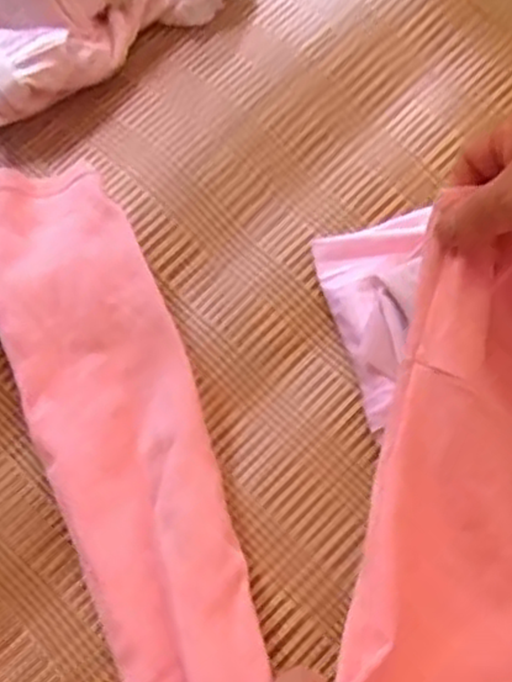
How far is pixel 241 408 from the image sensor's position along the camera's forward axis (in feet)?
1.464

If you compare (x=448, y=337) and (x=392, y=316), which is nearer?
(x=448, y=337)

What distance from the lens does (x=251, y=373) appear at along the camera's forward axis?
0.456m

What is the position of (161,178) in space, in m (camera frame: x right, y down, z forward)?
(-0.056, -0.096, 0.504)

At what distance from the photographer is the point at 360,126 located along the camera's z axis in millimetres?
508

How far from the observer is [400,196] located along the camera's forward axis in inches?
19.19

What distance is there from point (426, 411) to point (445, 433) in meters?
0.015

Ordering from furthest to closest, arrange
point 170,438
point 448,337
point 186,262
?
point 186,262, point 170,438, point 448,337

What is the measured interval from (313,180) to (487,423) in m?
0.203

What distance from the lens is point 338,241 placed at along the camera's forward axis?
46.7 centimetres

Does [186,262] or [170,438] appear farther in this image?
[186,262]

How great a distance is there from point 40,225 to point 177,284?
81 millimetres

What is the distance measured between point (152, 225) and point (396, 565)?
26.2cm

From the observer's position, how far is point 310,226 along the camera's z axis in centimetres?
48.9

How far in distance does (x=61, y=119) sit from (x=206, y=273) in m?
0.158

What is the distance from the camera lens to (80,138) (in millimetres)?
542

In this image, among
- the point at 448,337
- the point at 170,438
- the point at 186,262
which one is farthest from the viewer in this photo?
the point at 186,262

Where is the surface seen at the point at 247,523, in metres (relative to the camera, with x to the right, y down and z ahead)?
(-0.005, 0.101, 0.411)

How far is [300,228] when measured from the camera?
489 millimetres

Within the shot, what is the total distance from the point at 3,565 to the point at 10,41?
32.5 centimetres

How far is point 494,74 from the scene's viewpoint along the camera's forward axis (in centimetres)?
51.9

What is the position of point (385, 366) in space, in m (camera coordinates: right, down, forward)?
(0.072, 0.015, 0.420)
